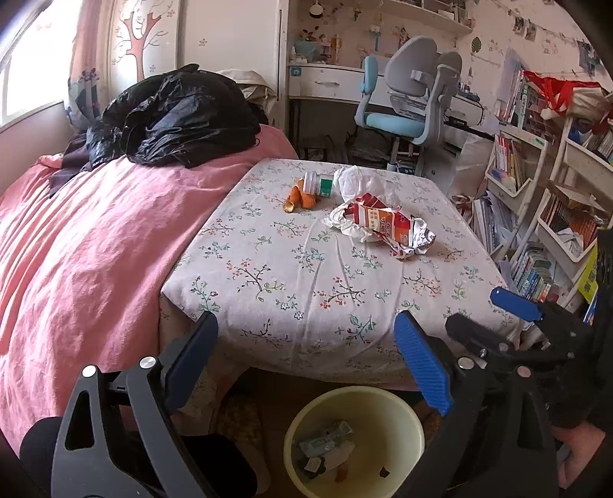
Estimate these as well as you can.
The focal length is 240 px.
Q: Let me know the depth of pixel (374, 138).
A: 61.9in
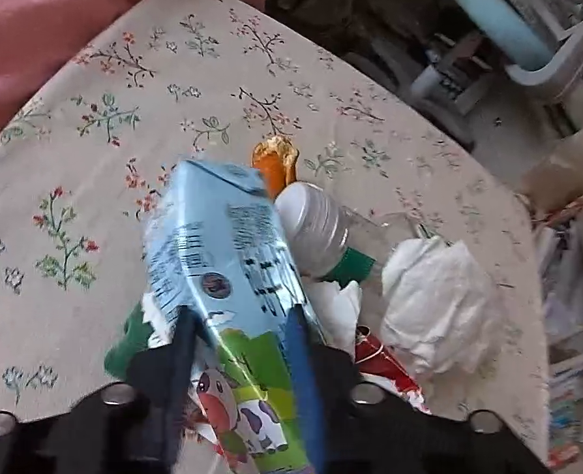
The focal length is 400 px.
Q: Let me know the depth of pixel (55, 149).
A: 7.1in
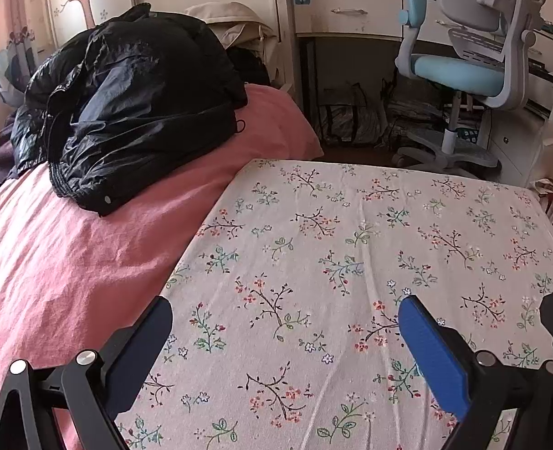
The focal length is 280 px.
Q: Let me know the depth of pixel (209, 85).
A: 18.0in
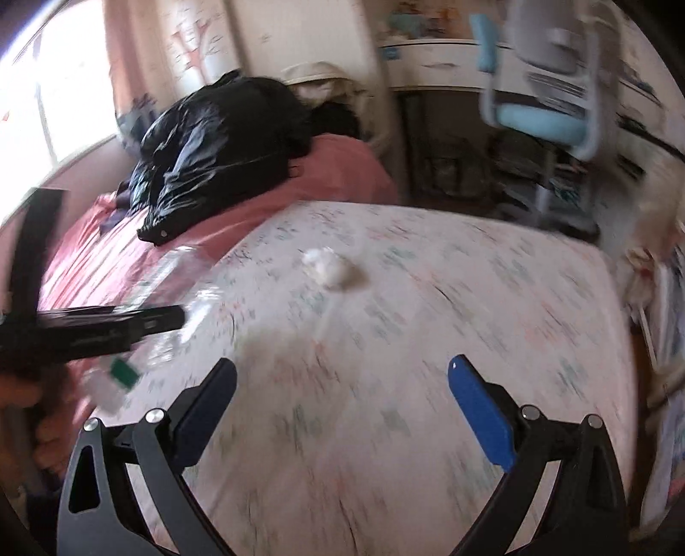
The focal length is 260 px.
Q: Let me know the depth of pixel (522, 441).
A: 2.1in
